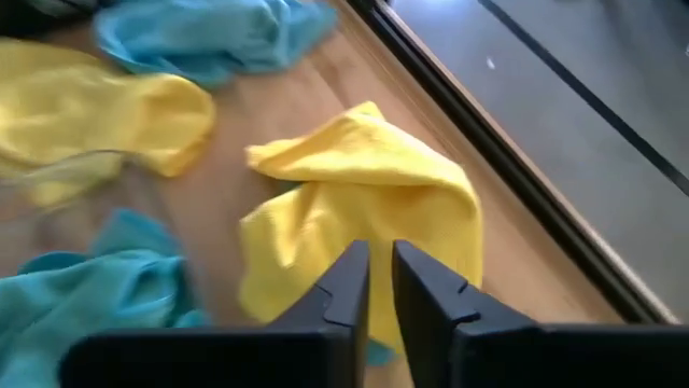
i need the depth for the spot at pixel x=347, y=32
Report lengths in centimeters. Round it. about 44 cm
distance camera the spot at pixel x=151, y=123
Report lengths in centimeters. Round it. about 33 cm
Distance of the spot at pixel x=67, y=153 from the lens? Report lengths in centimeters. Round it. about 31 cm
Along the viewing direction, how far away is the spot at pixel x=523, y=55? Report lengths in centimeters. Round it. about 167 cm
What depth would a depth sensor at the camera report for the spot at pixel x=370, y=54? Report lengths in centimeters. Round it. about 42 cm
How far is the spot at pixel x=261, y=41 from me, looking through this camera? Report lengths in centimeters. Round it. about 38 cm
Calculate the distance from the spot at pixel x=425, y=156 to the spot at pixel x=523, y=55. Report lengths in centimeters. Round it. about 176 cm
